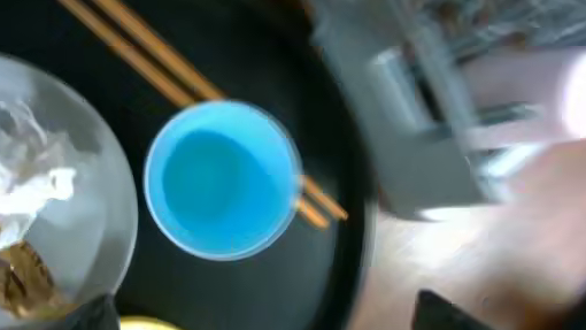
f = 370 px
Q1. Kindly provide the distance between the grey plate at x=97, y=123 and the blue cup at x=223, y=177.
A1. ~10.1 cm

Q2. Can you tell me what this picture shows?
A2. A blurry close-up view looks down on a dark tray holding a light blue cup, a pair of chopsticks and a pale plate with crumpled scraps on it, with a grey object at the upper right.

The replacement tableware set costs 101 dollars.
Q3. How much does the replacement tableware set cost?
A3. It costs 101 dollars.

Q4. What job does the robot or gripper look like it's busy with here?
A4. Possibly clearing up after a meal

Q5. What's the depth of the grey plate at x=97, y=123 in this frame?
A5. 25.0 cm, roughly.

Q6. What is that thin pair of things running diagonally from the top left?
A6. It looks like a pair of wooden chopsticks.

